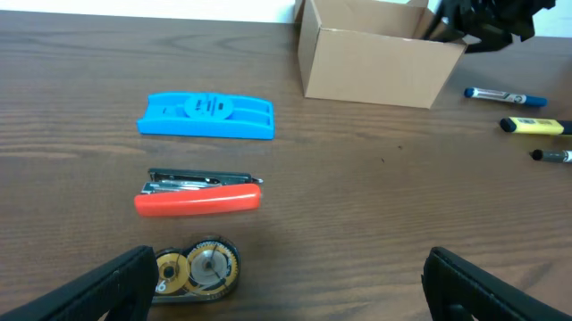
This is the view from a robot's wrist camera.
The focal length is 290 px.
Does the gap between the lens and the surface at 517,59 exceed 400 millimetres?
yes

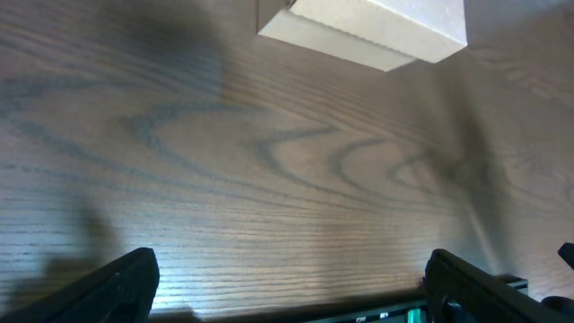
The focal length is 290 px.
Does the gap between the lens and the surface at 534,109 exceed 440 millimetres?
yes

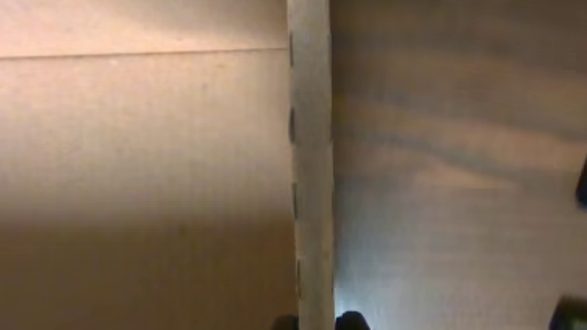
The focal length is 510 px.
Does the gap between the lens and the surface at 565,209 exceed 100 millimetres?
yes

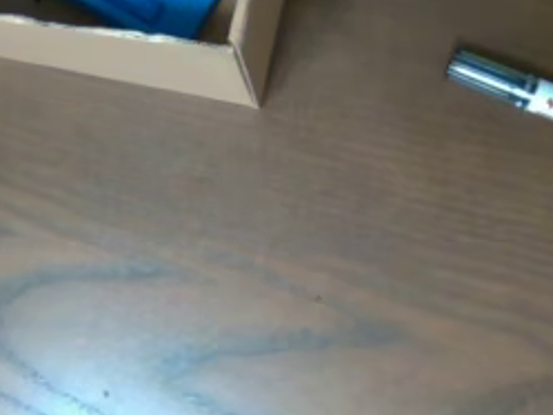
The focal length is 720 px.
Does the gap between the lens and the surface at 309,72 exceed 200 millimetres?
yes

